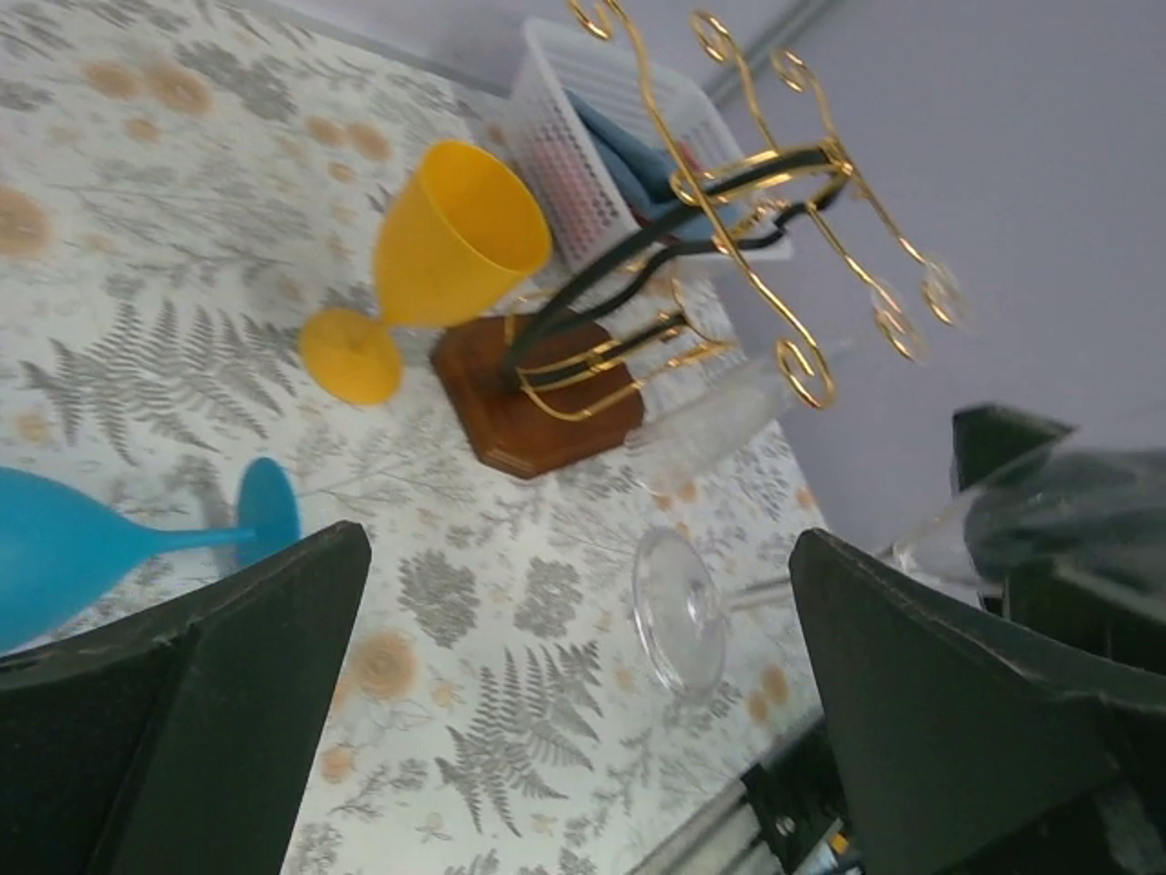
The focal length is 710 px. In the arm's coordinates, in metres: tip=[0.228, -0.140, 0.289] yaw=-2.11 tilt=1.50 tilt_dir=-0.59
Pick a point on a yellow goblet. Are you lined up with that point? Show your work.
Yellow goblet: at (483, 226)
Where the gripper would land if it went straight down: (172, 748)
Gap right in the picture: about 0.048 m
Gap up in the picture: about 0.278 m
Picture right, in the arm's axes = (cos(yaw), sin(yaw)) = (cos(-2.11), sin(-2.11)) = (-0.513, -0.858)
Picture up, in the arm's axes = (-sin(yaw), cos(yaw)) = (0.858, -0.513)
Move = gap right * picture right + gap up * picture up = 0.048 * (-0.513, -0.858) + 0.278 * (0.858, -0.513) = (0.214, -0.184) m
Goal = tip + move = (0.228, -0.140) + (0.214, -0.184) = (0.442, -0.324) m
Distance to move = sqrt(0.214^2 + (-0.184)^2) = 0.282 m
Lined up (within 0.02 m)? 0.282 >= 0.02, so no
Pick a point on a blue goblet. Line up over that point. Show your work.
Blue goblet: at (66, 547)
Where the gripper would land if it went straight down: (172, 748)
Gap right in the picture: about -0.074 m
Gap up in the picture: about 0.051 m
Picture right, in the arm's axes = (cos(yaw), sin(yaw)) = (cos(-2.11), sin(-2.11)) = (-0.513, -0.858)
Picture up, in the arm's axes = (-sin(yaw), cos(yaw)) = (0.858, -0.513)
Move = gap right * picture right + gap up * picture up = -0.074 * (-0.513, -0.858) + 0.051 * (0.858, -0.513) = (0.082, 0.037) m
Goal = tip + move = (0.228, -0.140) + (0.082, 0.037) = (0.310, -0.103) m
Distance to move = sqrt(0.082^2 + 0.037^2) = 0.090 m
Lined up before moving (within 0.02 m)? 0.090 >= 0.02, so no
